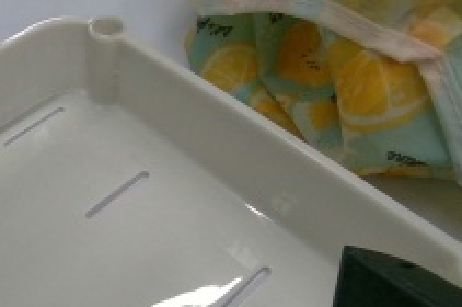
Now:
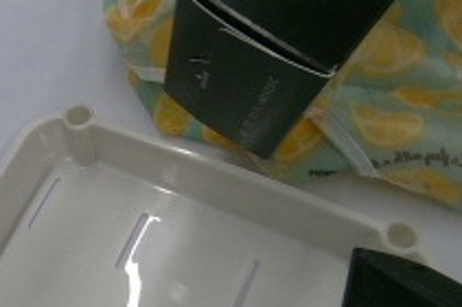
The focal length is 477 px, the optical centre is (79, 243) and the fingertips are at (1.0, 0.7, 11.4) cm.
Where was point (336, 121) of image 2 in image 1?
[453, 78]
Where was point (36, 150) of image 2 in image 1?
[46, 54]
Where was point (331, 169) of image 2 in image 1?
[422, 160]
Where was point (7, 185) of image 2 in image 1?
out of view
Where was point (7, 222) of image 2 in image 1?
out of view
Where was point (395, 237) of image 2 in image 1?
out of view
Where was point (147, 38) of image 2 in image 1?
out of view
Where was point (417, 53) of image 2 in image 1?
out of view
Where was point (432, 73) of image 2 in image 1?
out of view
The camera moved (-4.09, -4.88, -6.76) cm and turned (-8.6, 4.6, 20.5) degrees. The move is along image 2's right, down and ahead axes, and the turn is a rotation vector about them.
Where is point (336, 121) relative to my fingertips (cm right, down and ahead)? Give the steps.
Same point in image 1: (453, 78)
Lens distortion: small
Without the rotation = (453, 78) rotated by (8.6, -4.6, -20.5) degrees = (329, -116)
Shift in y = -116 - 121 = -237 px
Pixels from centre = -116 - 243 = -359 px
Depth = (focal length × move down - pixels from centre × move ahead) / shift = (477 × (-4.88) - (-359) × (-6.76)) / (-237) = (-2327.76 - 2426.84) / (-237) = -4754.6 / (-237) = 20.1 cm
Right of the camera = (x - centre x) × depth / focal length = (336 - 79) × 20.1 / 477 = 10.8 cm
Down from the camera = (y - centre y) × depth / focal length = (121 - 243) × 20.1 / 477 = -5.1 cm
Offset = (right, down, depth) - fingertips = (10.8, -5.1, 20.1) - (1.0, 0.7, 11.4) = (9.8, -5.8, 8.7) cm
Between the fingers? no
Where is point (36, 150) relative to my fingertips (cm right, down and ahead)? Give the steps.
Same point in image 1: (46, 54)
Lens distortion: small
Without the rotation = (46, 54) rotated by (8.6, -4.6, -20.5) degrees = (-79, -3)
Shift in y = -3 - 150 = -153 px
Pixels from centre = -3 - 243 = -246 px
Depth = (focal length × move down - pixels from centre × move ahead) / shift = (477 × (-4.88) - (-246) × (-6.76)) / (-153) = (-2327.76 - 1662.96) / (-153) = -3990.72 / (-153) = 26.1 cm
Right of the camera = (x - centre x) × depth / focal length = (36 - 79) × 26.1 / 477 = -2.4 cm
Down from the camera = (y - centre y) × depth / focal length = (150 - 243) × 26.1 / 477 = -5.1 cm
Offset = (right, down, depth) - fingertips = (-2.4, -5.1, 26.1) - (1.0, 0.7, 11.4) = (-3.4, -5.8, 14.7) cm
Between the fingers? no
